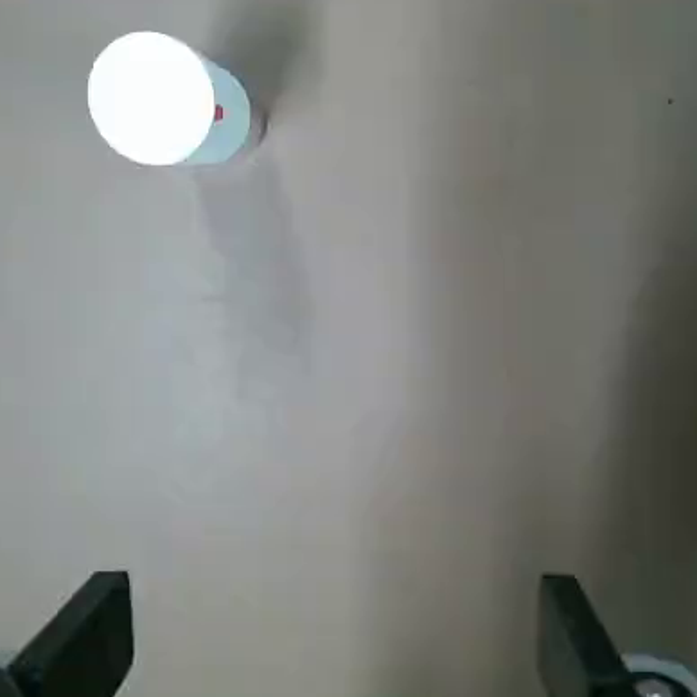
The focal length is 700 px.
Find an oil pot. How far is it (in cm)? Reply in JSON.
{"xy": [164, 96], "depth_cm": 32.3}
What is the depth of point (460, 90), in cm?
49.3
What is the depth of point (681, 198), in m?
0.518
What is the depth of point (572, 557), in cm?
59.9
